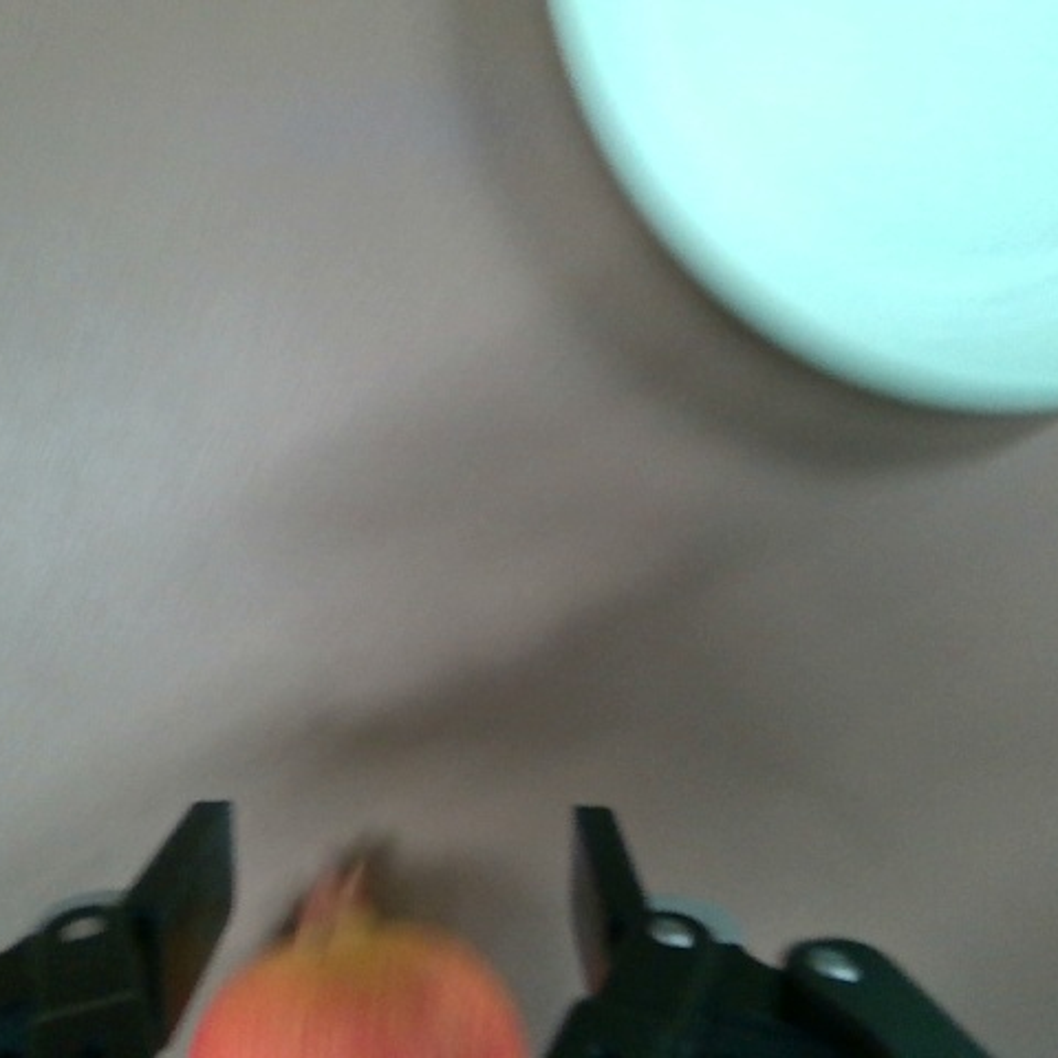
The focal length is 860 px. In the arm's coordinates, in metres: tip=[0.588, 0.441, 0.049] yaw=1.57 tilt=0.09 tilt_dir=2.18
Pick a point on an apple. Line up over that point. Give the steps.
Apple: at (355, 997)
Going straight down, the gripper lands at: (404, 753)
Error right in the image ≈ -0.009 m
Error up in the image ≈ -0.022 m
Image right, in the arm's axes = (cos(yaw), sin(yaw)) = (cos(1.57), sin(1.57)) = (0.001, 1.000)
Image up, in the arm's axes = (-sin(yaw), cos(yaw)) = (-1.000, 0.001)
Move = error right × image right + error up × image up = -0.009 × (0.001, 1.000) + (-0.022) × (-1.000, 0.001) = (0.022, -0.009) m
New position = tip + move = (0.588, 0.441) + (0.022, -0.009) = (0.610, 0.432) m
Distance to move = √(0.022² + (-0.009)²) = 0.024 m
Lined up before moving (within 0.02 m)? 0.024 ≥ 0.02, so no
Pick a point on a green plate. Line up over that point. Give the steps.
Green plate: at (900, 199)
Going straight down, the gripper lands at: (404, 753)
Error right in the image ≈ 0.126 m
Error up in the image ≈ 0.139 m
Image right, in the arm's axes = (cos(yaw), sin(yaw)) = (cos(1.57), sin(1.57)) = (0.001, 1.000)
Image up, in the arm's axes = (-sin(yaw), cos(yaw)) = (-1.000, 0.001)
Move = error right × image right + error up × image up = 0.126 × (0.001, 1.000) + 0.139 × (-1.000, 0.001) = (-0.139, 0.126) m
New position = tip + move = (0.588, 0.441) + (-0.139, 0.126) = (0.449, 0.567) m
Distance to move = √((-0.139)² + 0.126²) = 0.188 m
Lined up before moving (within 0.02 m)? 0.188 ≥ 0.02, so no
